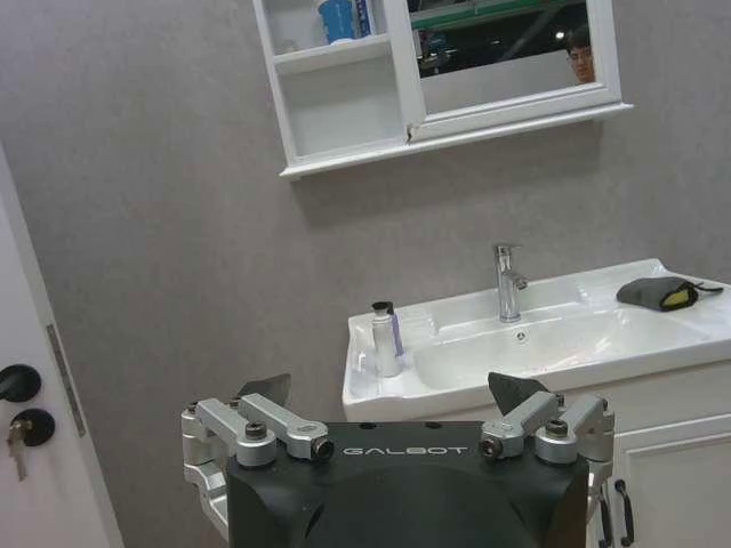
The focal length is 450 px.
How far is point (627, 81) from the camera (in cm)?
108.2
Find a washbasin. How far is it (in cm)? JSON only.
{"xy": [575, 339], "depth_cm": 103.9}
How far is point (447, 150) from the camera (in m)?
1.103
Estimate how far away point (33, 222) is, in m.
1.114
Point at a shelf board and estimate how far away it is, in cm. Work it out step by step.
Pixel: (374, 46)
Edges: (276, 67), (390, 44)
Apparent size = sqrt((390 - 276)^2 + (67 - 44)^2) = 116 px
Physical size: about 26.0 cm
Depth = focal length * physical size / apparent size = 450 * 26.0 / 116 = 100.9 cm
